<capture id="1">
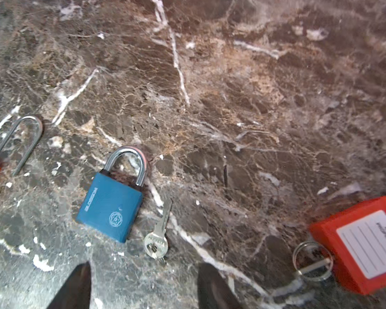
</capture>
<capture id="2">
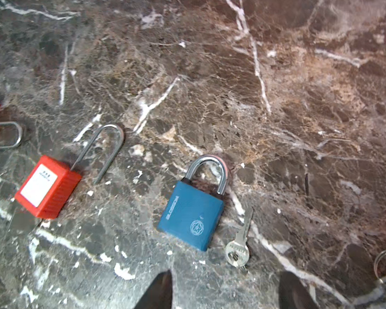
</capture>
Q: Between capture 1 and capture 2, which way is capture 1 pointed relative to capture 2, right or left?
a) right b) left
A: a
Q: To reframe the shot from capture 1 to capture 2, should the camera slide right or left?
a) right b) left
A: b
